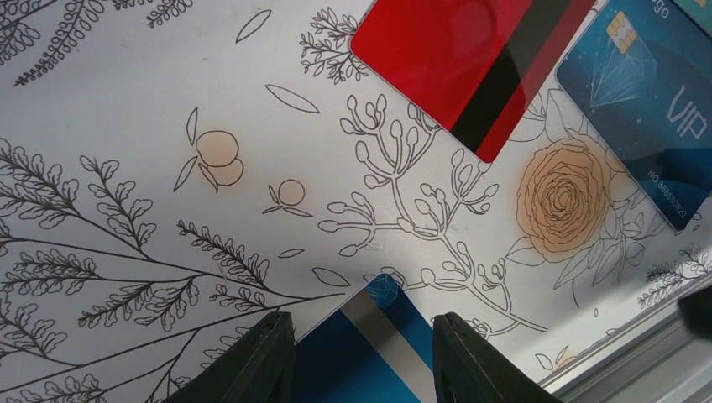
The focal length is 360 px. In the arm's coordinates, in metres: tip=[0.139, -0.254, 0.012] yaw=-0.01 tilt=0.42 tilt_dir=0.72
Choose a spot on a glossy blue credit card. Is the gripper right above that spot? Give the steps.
Glossy blue credit card: pixel (634, 73)
Going straight down, the gripper lands at: (354, 317)
Offset right in the image ≈ 0.097 m
Offset up in the image ≈ 0.070 m
Image right, in the arm's axes = (cos(yaw), sin(yaw)) = (cos(-0.01), sin(-0.01)) = (1.000, -0.010)
Image up, in the arm's axes = (-sin(yaw), cos(yaw)) = (0.010, 1.000)
Move = offset right × image right + offset up × image up = 0.097 × (1.000, -0.010) + 0.070 × (0.010, 1.000) = (0.098, 0.069) m
Target = tip + move = (0.139, -0.254) + (0.098, 0.069) = (0.237, -0.185) m
Distance to move = √(0.098² + 0.069²) = 0.120 m
Lined up (within 0.02 m)? 0.120 ≥ 0.02, so no
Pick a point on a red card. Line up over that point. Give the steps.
Red card: pixel (466, 54)
Going straight down, the gripper lands at: (354, 317)
Offset right in the image ≈ 0.033 m
Offset up in the image ≈ 0.072 m
Image right, in the arm's axes = (cos(yaw), sin(yaw)) = (cos(-0.01), sin(-0.01)) = (1.000, -0.010)
Image up, in the arm's axes = (-sin(yaw), cos(yaw)) = (0.010, 1.000)
Move = offset right × image right + offset up × image up = 0.033 × (1.000, -0.010) + 0.072 × (0.010, 1.000) = (0.034, 0.072) m
Target = tip + move = (0.139, -0.254) + (0.034, 0.072) = (0.173, -0.182) m
Distance to move = √(0.034² + 0.072²) = 0.080 m
Lined up before the move (within 0.02 m)? 0.080 ≥ 0.02, so no
